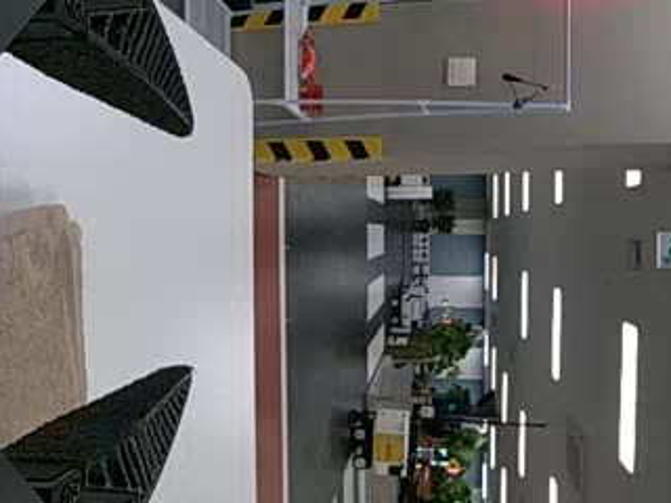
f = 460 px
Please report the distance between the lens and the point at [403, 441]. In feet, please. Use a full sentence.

In camera coordinates, the point at [403, 441] has a depth of 17.5 ft.

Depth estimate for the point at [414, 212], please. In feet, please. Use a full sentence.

The photo places the point at [414, 212] at a depth of 34.4 ft.

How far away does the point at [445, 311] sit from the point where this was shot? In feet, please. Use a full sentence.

The distance between the lens and the point at [445, 311] is 34.1 ft.

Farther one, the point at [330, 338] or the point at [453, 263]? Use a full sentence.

Looking at the point at [330, 338] and the point at [453, 263], the one further back is the point at [453, 263].

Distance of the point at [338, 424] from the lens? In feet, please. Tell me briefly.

The depth of the point at [338, 424] is 16.5 ft.

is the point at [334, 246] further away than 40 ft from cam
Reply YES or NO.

NO

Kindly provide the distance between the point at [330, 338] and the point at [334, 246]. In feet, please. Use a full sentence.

Measured in 3D, the distance from the point at [330, 338] to the point at [334, 246] is 3.2 ft.

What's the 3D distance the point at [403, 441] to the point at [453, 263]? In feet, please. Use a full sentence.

A string stretched from the point at [403, 441] to the point at [453, 263] would measure 18.6 ft.

